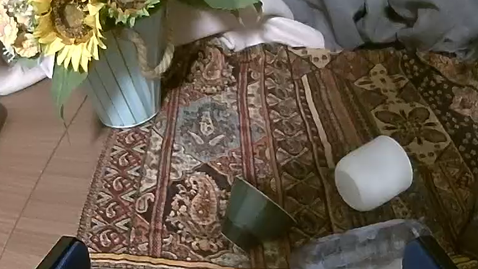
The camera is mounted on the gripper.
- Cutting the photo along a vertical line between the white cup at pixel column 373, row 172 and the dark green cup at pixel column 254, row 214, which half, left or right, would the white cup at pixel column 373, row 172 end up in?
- right
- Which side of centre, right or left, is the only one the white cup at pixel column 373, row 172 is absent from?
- left
